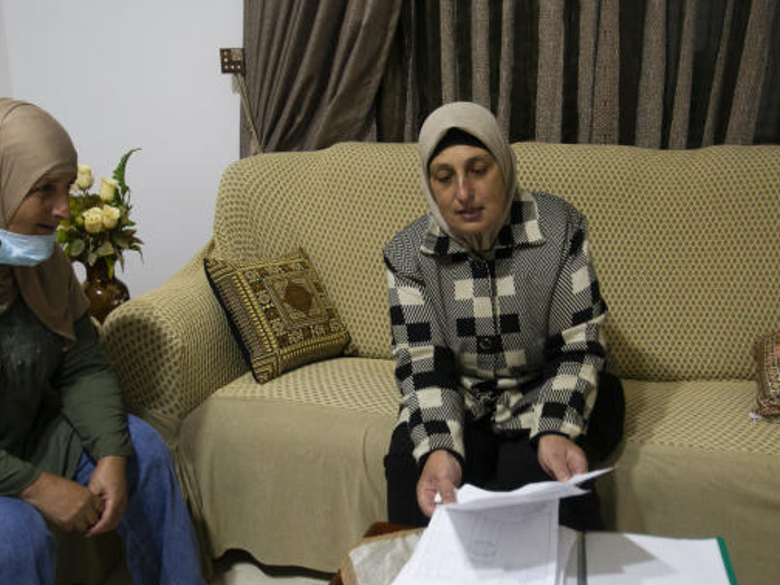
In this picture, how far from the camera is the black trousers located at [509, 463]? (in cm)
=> about 172.1 cm
